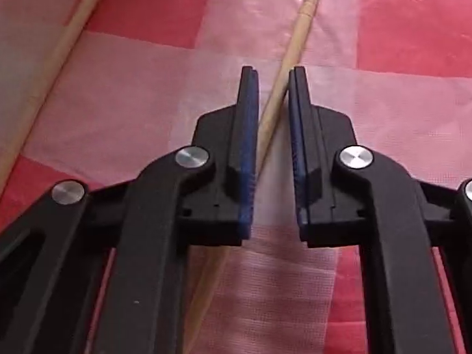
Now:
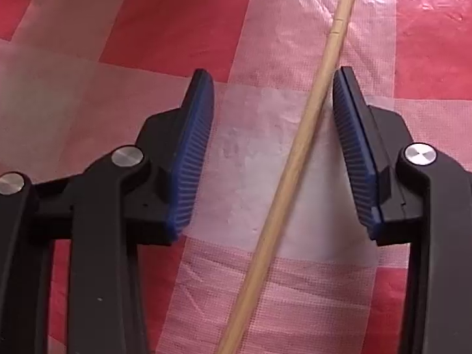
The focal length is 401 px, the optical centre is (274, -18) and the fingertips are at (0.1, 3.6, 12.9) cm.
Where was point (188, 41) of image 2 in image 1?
[155, 8]
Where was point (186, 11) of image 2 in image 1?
out of view
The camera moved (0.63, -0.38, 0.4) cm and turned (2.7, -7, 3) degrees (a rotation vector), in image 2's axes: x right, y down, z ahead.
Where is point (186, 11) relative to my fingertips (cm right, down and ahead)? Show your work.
In image 1: out of view, so can't triangulate
Estimated depth ≈ 16.0 cm
Right of the camera = (x - centre x) * depth / focal length = (186 - 274) * 16.0 / 401 = -3.5 cm
Down from the camera = (y - centre y) * depth / focal length = (11 - (-18)) * 16.0 / 401 = 1.2 cm
From the fingertips = (right, down, depth) - fingertips = (-3.5, 1.2, 16.0) - (0.1, 3.6, 12.9) = (-3.6, -2.4, 3.1) cm
Is that point where the fingertips would close? no
